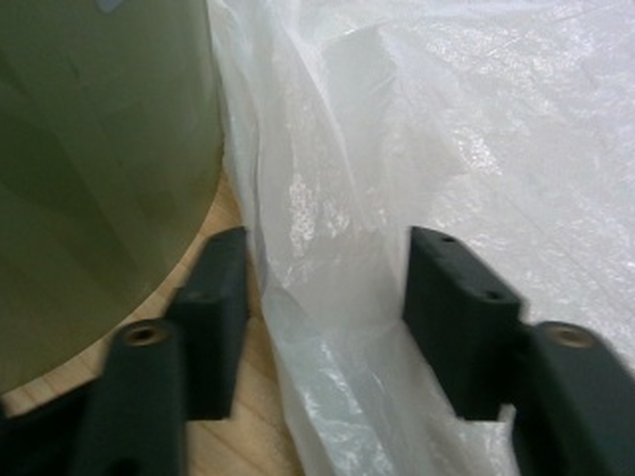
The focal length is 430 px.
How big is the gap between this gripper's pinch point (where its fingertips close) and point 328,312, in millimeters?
13

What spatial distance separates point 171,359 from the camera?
61 millimetres

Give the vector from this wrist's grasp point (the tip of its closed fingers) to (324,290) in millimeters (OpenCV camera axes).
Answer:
(0, 8, 6)

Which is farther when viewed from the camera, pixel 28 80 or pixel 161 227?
pixel 161 227

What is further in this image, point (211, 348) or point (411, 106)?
point (411, 106)

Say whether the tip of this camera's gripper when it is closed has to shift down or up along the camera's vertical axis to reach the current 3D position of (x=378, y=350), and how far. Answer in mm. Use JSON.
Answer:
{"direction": "down", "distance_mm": 21}

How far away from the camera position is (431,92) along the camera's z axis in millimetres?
171

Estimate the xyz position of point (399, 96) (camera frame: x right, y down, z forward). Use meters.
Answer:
(0.031, -0.055, 0.168)

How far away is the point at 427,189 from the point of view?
14.7 centimetres

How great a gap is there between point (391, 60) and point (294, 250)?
0.098m

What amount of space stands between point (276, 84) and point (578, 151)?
11.2 cm

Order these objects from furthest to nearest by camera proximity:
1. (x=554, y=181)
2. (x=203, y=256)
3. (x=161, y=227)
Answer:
(x=554, y=181) → (x=161, y=227) → (x=203, y=256)

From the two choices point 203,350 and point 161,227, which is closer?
point 203,350

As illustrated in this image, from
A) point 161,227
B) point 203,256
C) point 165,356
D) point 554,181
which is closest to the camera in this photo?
point 165,356

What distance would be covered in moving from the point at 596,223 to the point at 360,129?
0.085 meters

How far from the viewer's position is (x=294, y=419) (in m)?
0.097

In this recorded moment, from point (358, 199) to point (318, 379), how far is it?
0.200 feet

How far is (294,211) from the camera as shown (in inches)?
5.27

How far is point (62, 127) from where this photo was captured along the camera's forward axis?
80mm

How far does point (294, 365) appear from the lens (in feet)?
0.336

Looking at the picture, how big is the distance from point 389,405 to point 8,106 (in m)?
0.095

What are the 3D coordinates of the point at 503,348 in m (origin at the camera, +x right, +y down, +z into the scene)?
(0.031, 0.019, 0.075)

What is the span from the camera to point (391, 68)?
17.5 centimetres

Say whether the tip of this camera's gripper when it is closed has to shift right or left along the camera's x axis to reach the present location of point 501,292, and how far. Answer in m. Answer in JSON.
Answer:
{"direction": "right", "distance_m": 0.030}

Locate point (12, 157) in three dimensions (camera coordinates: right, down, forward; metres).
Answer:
(-0.056, -0.015, 0.076)

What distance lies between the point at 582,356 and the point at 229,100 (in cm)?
13.4

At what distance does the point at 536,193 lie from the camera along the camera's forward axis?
15.4 cm
